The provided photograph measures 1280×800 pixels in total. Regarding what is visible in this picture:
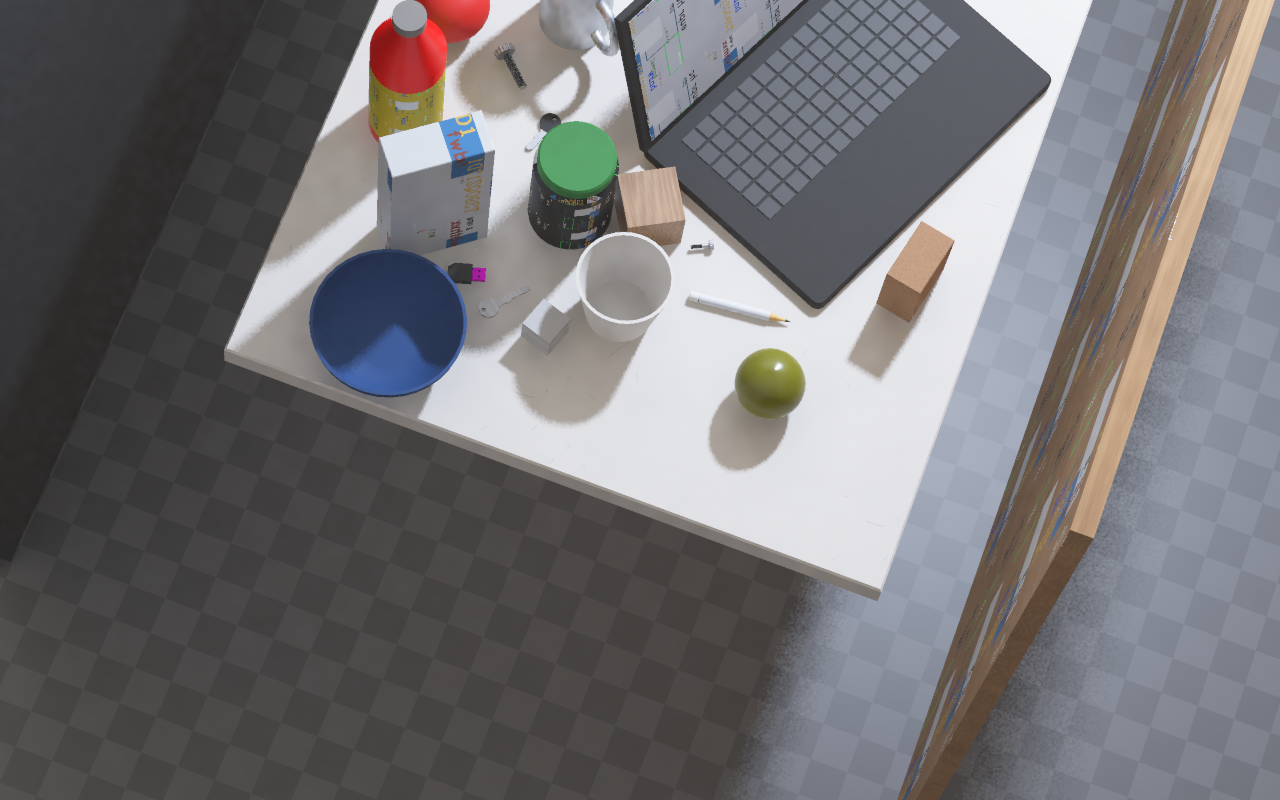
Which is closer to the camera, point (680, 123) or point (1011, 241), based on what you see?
point (680, 123)

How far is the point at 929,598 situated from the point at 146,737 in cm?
89.4

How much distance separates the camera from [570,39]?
135.31 inches

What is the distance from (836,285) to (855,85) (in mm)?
202

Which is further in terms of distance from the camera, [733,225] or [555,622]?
[555,622]

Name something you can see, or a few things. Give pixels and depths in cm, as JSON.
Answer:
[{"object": "pen", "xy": [735, 307], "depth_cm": 336.9}, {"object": "cube", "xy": [545, 327], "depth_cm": 332.4}]

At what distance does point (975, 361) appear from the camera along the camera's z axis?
4342mm

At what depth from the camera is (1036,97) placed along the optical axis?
3464 millimetres

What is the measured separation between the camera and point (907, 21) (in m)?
3.479

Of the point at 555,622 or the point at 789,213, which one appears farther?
the point at 555,622

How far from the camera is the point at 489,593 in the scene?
13.770 feet

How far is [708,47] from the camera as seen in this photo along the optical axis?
338.5cm

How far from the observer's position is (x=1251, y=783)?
418.6 cm

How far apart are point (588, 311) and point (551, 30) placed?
29.9cm

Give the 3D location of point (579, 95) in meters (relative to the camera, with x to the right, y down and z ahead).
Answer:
(-0.056, -0.281, 3.441)

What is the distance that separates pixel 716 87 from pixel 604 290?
0.745 ft

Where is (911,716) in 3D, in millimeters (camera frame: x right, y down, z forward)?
(305, 355, 4183)

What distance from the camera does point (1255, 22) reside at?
3154 mm
